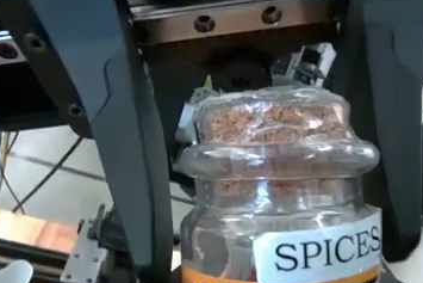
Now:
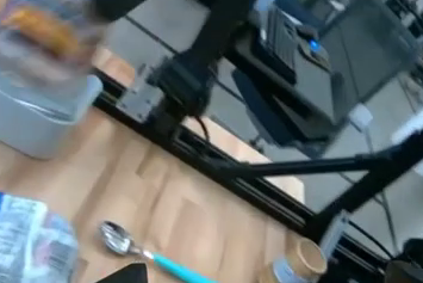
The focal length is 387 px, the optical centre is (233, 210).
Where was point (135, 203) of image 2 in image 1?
out of view
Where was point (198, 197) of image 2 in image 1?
out of view
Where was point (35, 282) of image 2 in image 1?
out of view
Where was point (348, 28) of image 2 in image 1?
hidden
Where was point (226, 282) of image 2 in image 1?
out of view
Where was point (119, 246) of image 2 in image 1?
out of view
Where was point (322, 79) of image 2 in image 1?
hidden
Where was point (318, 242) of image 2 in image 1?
out of view
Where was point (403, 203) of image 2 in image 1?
hidden
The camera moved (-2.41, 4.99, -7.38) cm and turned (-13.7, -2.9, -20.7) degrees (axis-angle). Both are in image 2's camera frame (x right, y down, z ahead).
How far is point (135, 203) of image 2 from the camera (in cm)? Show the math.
In image 1: out of view, so can't triangulate
Depth by eye ≈ 58.0 cm
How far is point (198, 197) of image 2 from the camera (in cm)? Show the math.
In image 1: out of view, so can't triangulate
Depth by eye ≈ 67.5 cm
